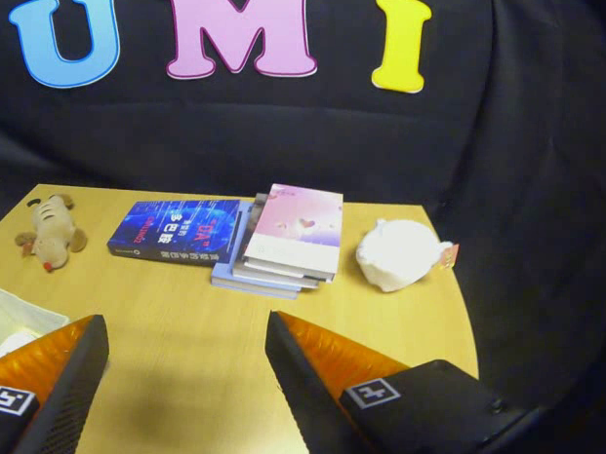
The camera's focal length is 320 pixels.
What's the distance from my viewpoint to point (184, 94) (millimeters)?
668mm
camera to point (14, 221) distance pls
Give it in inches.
24.2in
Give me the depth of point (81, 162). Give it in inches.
30.1in
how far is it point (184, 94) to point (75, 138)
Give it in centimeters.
37.4cm
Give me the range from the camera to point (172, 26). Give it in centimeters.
54.0cm
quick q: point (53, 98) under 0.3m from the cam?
No
